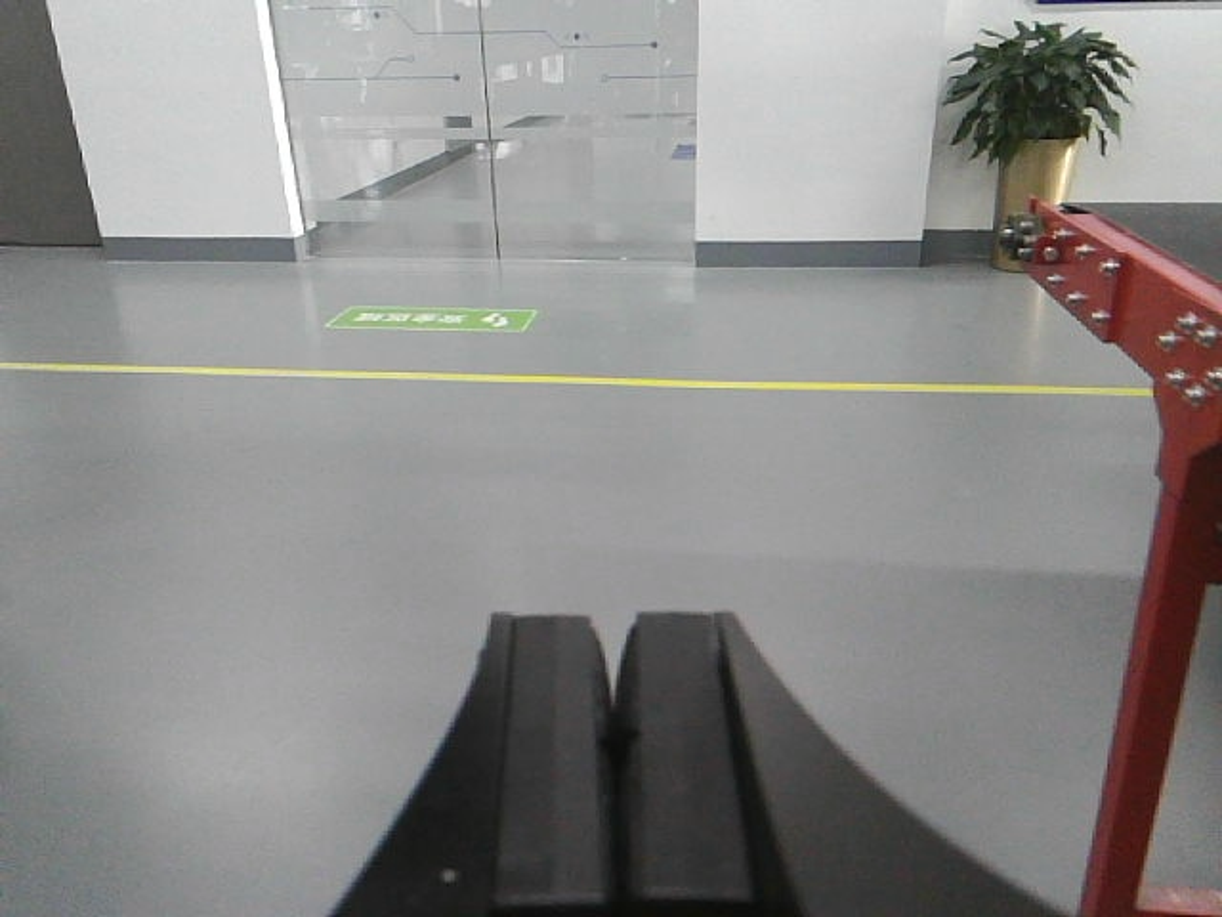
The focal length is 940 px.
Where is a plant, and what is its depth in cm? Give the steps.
Position in the image: (1041, 85)
Endpoints: (948, 89), (1127, 97)
Size in pixels = √((1127 - 948)² + (97 - 89)²) = 179 px
Real size ≈ 70.5 cm
Depth = focal length × real size / size in pixels = 940 × 70.5 / 179 = 370.2 cm
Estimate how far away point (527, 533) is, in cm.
197.2
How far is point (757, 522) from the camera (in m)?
1.98
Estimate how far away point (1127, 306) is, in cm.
94.3
